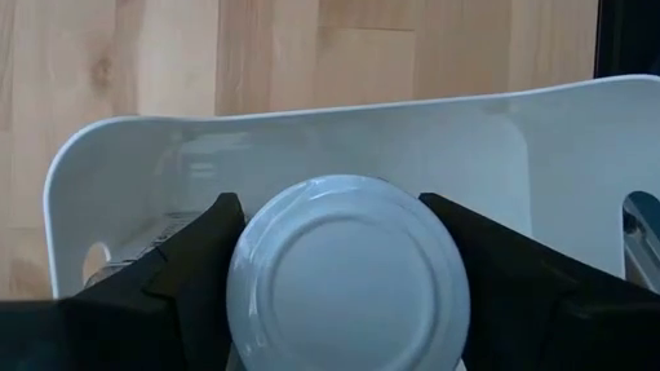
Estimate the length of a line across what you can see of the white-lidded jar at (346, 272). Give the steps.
Actual span ≈ 4.2 cm
Opposite edges: (229, 272), (465, 272)
Span in pixels = 465 - 229 = 236 px
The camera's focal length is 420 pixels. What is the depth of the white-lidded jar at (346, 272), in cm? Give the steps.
Depth = focal length × actual span / span in pixels = 420 × 4.2 / 236 = 7.5 cm
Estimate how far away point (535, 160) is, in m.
0.191
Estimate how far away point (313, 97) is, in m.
0.195
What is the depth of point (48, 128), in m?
0.191
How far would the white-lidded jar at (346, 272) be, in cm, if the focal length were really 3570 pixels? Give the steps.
Depth = focal length × actual span / span in pixels = 3570 × 4.2 / 236 = 63.5 cm
